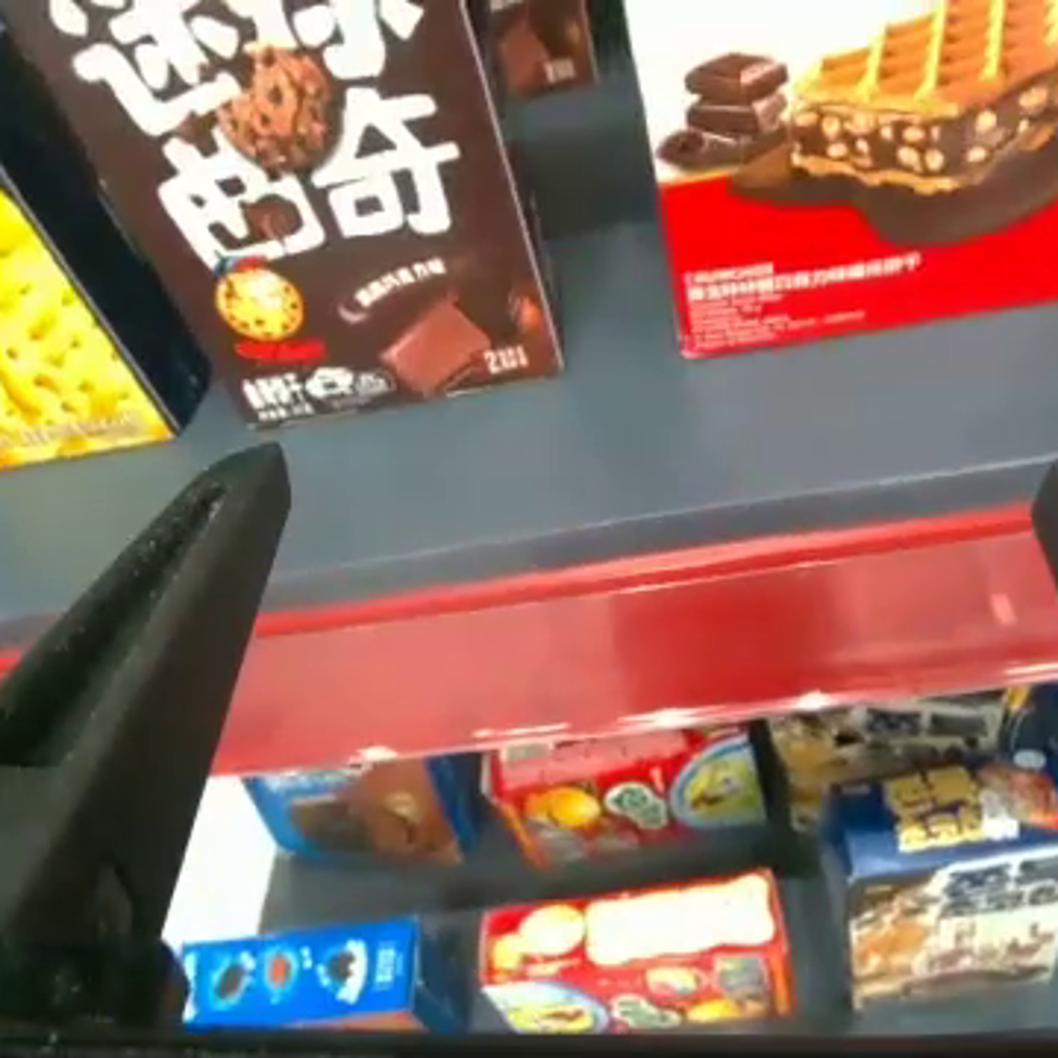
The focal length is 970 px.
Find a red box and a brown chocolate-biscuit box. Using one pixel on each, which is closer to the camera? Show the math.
Red box: at (648, 959), depth ≈ 48.0 cm
Brown chocolate-biscuit box: at (280, 119), depth ≈ 21.1 cm
Compare the depths: 21.1 < 48.0
Closer to the camera: brown chocolate-biscuit box
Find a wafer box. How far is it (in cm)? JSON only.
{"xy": [874, 127], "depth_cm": 20.7}
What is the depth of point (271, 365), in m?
0.263
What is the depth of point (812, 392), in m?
0.240
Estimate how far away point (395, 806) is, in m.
0.595
